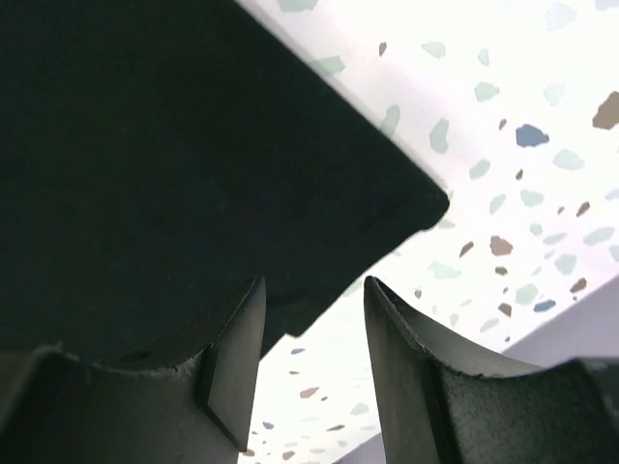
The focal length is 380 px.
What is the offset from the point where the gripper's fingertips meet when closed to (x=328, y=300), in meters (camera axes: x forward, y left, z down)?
(0.100, -0.009, 0.023)

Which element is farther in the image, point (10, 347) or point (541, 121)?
point (10, 347)

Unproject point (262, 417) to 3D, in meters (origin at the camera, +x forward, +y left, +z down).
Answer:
(0.337, 0.049, 0.160)

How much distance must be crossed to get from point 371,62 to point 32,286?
0.223 m

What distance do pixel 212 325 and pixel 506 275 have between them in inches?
8.66

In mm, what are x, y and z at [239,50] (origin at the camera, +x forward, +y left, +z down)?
(153, 32, -76)

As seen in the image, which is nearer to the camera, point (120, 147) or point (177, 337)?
point (177, 337)

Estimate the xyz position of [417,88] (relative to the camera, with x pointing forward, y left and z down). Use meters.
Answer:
(0.171, -0.045, -0.068)

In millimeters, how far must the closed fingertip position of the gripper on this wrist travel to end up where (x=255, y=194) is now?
68

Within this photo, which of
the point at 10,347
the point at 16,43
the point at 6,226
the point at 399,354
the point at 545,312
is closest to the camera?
the point at 399,354

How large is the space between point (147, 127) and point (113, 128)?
1.5 cm

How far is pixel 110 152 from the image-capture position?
0.571ft

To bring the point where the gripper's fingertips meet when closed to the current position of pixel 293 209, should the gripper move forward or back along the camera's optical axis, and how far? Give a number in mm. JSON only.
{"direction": "forward", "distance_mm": 53}

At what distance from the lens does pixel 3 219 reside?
189 millimetres

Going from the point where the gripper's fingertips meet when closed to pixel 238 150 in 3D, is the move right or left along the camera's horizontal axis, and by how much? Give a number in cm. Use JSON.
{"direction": "left", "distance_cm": 3.6}

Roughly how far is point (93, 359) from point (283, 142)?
21.0 cm

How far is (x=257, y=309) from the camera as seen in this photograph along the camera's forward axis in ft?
0.411

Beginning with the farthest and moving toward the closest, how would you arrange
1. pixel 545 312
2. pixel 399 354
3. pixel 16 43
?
pixel 545 312, pixel 16 43, pixel 399 354

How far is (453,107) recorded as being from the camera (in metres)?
0.178

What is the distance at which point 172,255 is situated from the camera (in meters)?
0.214

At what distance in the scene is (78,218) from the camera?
0.194 metres

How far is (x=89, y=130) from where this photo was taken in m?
0.167

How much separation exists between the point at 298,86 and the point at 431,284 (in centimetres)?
15.4

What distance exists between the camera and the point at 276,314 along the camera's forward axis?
0.825 ft

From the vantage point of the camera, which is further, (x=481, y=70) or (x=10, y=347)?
(x=10, y=347)

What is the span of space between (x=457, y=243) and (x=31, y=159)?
228 mm

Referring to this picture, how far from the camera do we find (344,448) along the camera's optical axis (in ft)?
1.285
